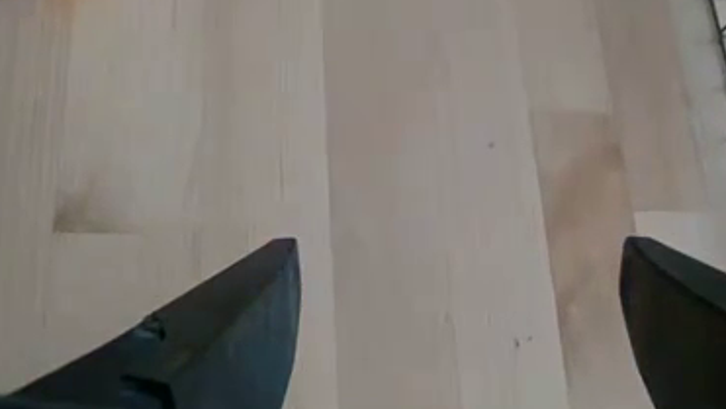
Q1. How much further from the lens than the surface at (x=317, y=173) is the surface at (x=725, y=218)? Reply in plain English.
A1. Looks like 0.051 metres.

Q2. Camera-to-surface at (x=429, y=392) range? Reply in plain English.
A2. About 0.239 metres.

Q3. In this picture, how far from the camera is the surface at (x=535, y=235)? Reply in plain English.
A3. 0.268 metres.

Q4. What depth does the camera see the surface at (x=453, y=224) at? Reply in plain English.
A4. Roughly 0.259 metres from the viewpoint.

